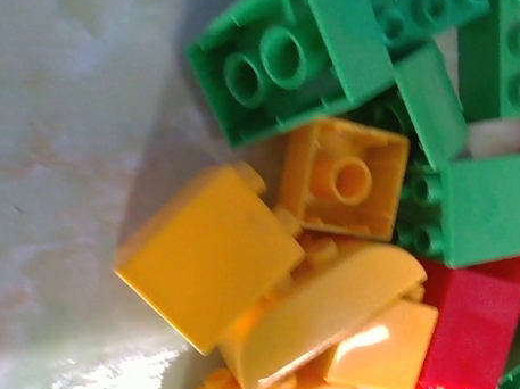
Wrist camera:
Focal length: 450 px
Keeping the green brick @ (517, 51) visible while masking the orange lego @ (344, 171), from which side of the image should a card slide in: right or left?
Left.
If the photo is revealed on screen with an upward wipe, which of the orange lego @ (344, 171) or the green brick @ (517, 51) shows up first?
The orange lego.
Which direction, left or right, would you tug the orange lego @ (344, 171) to get it farther from the middle of the image?
Right.
